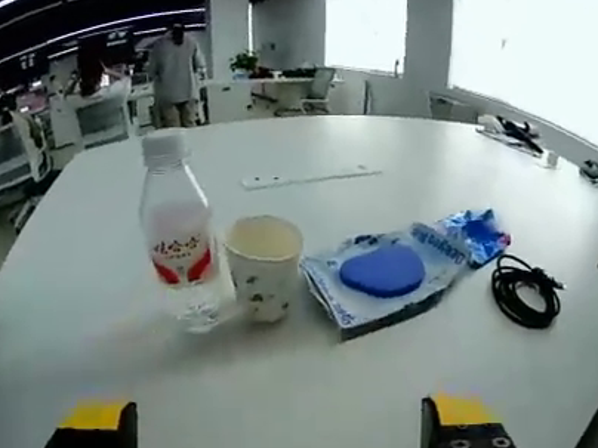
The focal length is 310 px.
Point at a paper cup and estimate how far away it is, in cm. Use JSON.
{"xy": [261, 266], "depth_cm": 24.5}
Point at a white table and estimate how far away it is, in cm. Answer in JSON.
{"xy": [284, 402], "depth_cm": 22.6}
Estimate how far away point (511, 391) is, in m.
0.212
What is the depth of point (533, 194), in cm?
59.7
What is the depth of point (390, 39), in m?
2.832
